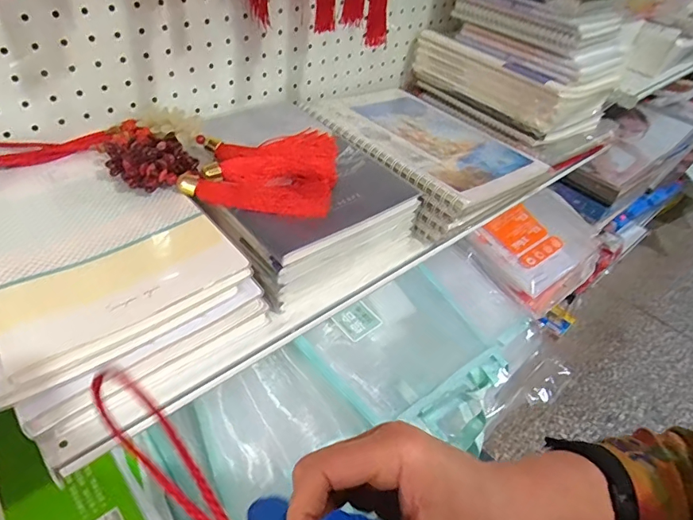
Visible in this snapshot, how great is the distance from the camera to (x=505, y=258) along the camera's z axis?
0.85 m

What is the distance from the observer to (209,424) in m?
0.54

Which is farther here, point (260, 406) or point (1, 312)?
point (260, 406)

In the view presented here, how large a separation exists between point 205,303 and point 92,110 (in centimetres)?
27.0

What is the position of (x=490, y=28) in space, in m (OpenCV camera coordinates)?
(0.219, -0.352, 0.704)

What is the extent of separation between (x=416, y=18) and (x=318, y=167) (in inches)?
15.48

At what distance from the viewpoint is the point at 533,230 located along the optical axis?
0.90m

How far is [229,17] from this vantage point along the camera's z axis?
0.53 meters

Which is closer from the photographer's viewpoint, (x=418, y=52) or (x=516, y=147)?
(x=516, y=147)

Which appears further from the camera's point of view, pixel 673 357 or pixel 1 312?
pixel 673 357

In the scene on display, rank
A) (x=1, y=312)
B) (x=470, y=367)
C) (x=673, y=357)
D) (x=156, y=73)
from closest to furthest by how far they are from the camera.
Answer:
(x=1, y=312)
(x=156, y=73)
(x=470, y=367)
(x=673, y=357)

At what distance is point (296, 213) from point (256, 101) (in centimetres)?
25.4

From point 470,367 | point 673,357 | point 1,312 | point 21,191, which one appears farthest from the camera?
point 673,357

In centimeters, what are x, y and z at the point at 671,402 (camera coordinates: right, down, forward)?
(91.5, 40.2, 130.5)

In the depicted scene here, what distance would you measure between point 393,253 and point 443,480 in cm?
31.7

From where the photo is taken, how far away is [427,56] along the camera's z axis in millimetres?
743

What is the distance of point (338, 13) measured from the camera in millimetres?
549

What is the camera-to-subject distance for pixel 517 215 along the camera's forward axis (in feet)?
2.96

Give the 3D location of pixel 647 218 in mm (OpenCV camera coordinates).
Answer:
(1108, -154, 1706)

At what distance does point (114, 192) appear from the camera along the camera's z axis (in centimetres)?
43.9

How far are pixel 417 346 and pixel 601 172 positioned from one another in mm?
637

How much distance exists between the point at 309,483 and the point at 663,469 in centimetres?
23.9

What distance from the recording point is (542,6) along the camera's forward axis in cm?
64.2
